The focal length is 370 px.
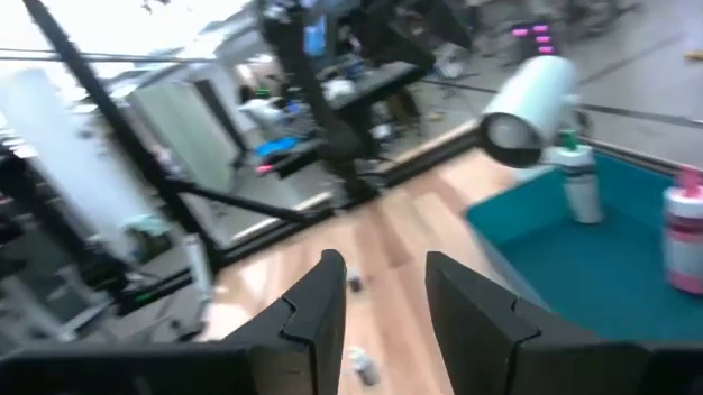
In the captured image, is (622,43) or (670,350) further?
(622,43)

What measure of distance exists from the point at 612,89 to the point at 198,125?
422.8 cm

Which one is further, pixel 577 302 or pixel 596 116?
pixel 596 116

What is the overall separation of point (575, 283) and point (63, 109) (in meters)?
4.418

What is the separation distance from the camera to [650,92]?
104.41 inches

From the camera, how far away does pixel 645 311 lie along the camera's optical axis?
1.077ft

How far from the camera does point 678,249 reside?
0.311 metres

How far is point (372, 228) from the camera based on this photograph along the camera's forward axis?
69.5 centimetres

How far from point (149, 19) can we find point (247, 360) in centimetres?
537.5

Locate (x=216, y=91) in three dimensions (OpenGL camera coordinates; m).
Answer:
(-1.764, 1.381, -4.773)

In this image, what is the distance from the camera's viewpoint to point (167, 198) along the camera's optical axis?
0.766 m

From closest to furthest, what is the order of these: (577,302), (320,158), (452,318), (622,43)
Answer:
(452,318) < (577,302) < (320,158) < (622,43)

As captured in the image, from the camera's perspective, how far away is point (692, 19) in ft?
11.247

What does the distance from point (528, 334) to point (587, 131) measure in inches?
26.79

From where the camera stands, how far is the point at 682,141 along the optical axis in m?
2.050

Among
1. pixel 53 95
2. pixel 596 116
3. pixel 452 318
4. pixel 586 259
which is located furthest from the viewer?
pixel 53 95

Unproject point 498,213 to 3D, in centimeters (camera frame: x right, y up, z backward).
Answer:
(19.5, -2.2, -48.6)

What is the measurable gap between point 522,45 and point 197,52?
406.5 cm

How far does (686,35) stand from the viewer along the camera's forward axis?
320.0 cm

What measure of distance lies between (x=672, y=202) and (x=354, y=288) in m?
0.383

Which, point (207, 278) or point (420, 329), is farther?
point (207, 278)

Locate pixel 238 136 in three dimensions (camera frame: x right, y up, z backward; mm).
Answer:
(-1518, 821, -4930)

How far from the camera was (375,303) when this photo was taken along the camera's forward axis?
1.646 feet
